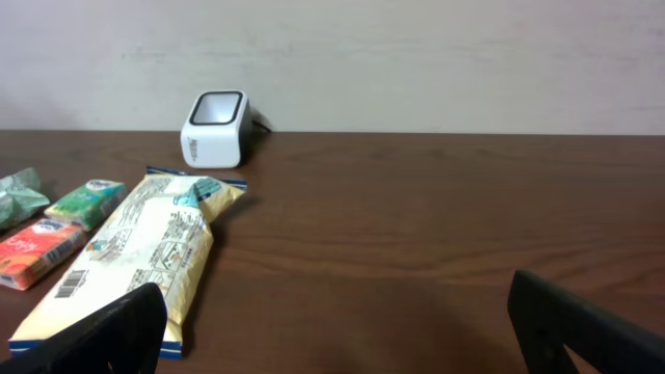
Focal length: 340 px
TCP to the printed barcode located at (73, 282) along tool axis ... 15 cm
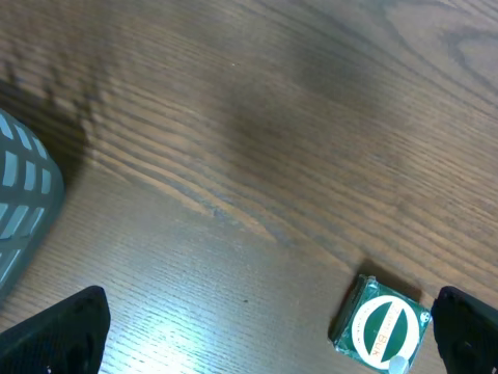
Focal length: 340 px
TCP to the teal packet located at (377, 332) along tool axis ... 12 cm
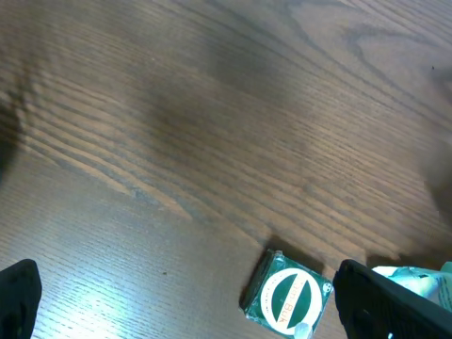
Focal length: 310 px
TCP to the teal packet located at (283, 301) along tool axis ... 12 cm
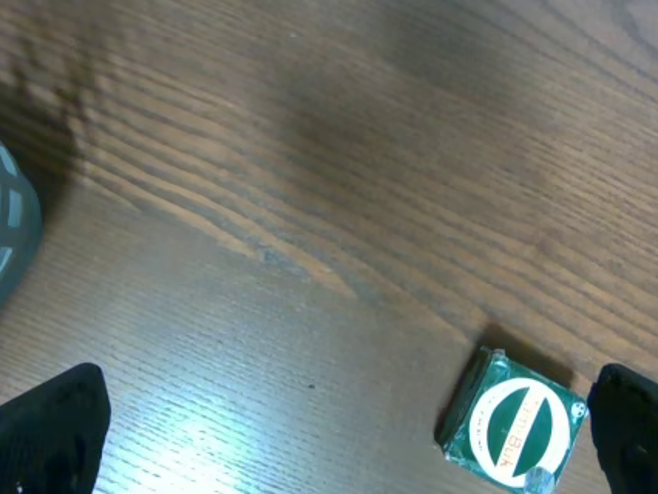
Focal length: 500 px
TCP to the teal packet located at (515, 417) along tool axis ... 12 cm
